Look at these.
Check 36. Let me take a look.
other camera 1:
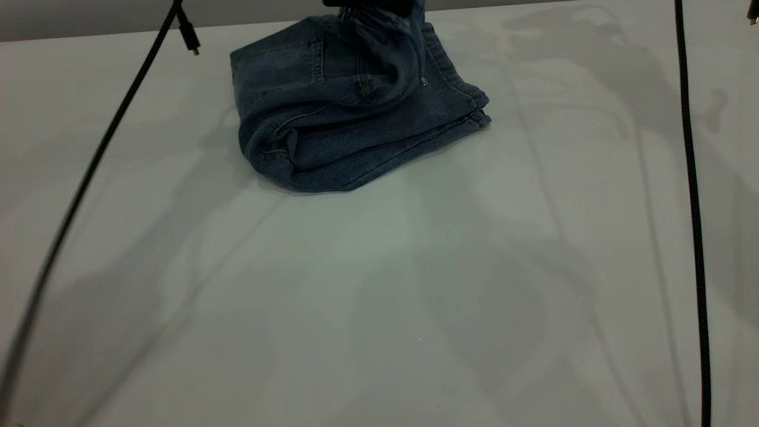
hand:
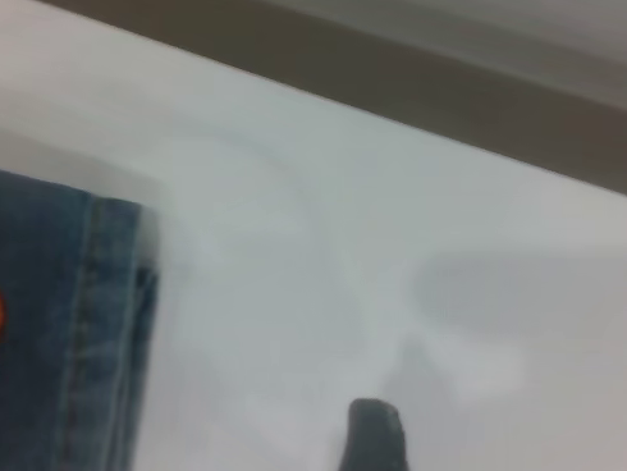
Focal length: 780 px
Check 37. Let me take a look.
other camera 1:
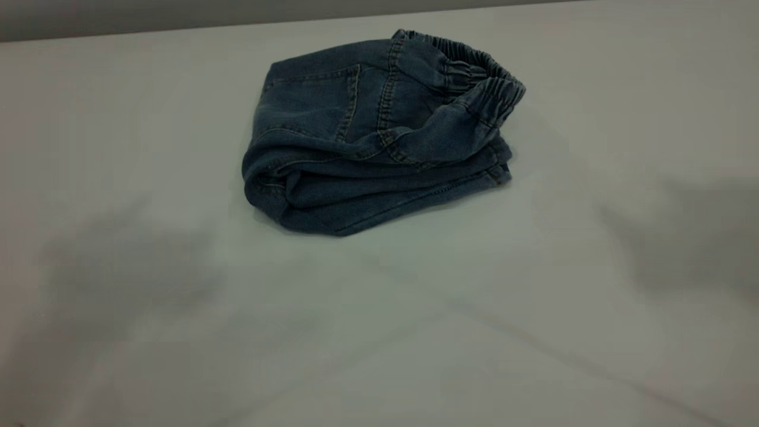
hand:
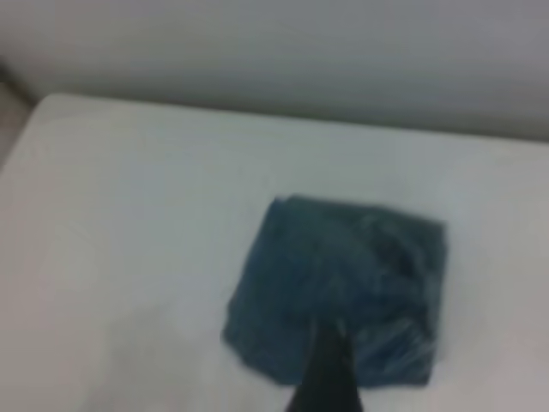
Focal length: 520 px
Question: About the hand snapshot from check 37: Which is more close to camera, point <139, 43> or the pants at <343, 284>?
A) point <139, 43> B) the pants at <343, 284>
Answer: B

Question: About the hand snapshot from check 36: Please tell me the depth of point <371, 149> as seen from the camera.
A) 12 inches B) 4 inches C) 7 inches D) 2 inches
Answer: A

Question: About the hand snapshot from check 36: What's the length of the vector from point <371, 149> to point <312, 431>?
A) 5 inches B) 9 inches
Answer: A

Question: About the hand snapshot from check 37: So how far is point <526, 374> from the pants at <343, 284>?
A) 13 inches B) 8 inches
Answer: B

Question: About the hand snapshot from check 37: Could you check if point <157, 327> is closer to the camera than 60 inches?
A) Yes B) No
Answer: A

